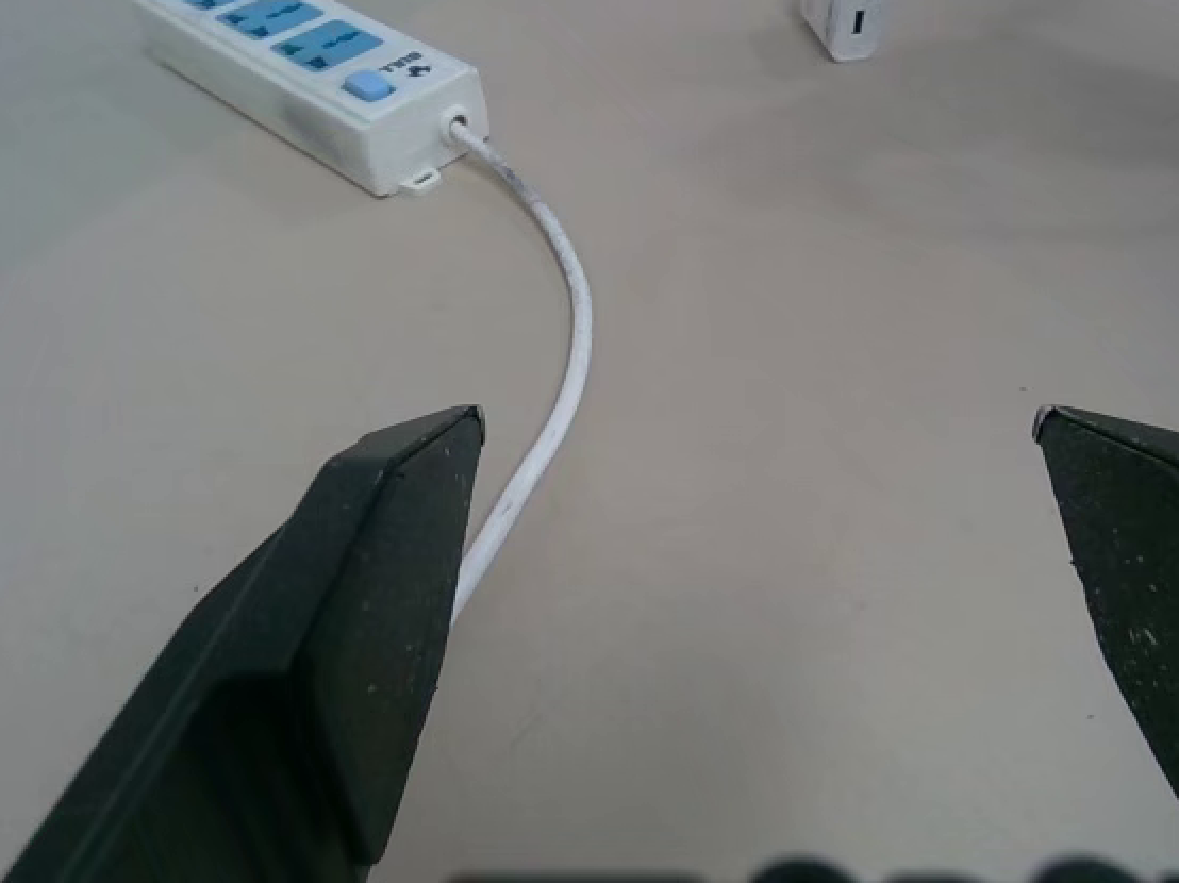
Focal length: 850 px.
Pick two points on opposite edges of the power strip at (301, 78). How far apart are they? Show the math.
Actual size ≈ 5.9 cm
Opposite edges: (276, 133), (337, 4)
Size in pixels = √((337 − 276)² + (133 − 4)²) = 143 px
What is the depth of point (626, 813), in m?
0.177
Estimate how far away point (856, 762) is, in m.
0.185
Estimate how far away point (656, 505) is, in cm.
22.8
